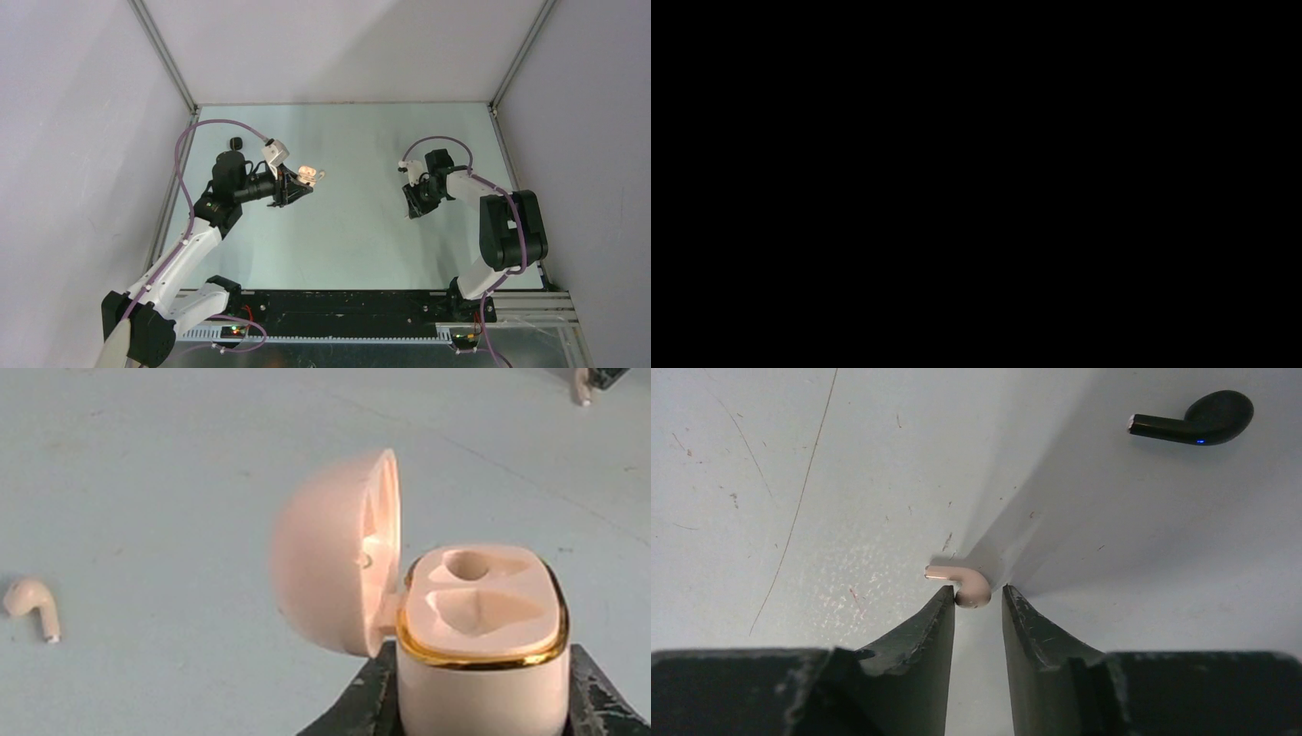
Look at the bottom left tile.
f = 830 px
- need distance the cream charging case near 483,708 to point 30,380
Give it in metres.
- About 0.411 metres, straight-line.
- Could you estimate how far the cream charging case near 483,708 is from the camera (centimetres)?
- Estimated at 9.6 centimetres.
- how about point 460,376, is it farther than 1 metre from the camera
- No.
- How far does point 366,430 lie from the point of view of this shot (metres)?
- About 0.453 metres.
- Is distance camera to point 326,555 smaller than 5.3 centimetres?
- No.
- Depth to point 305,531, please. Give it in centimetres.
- 10.1 centimetres.
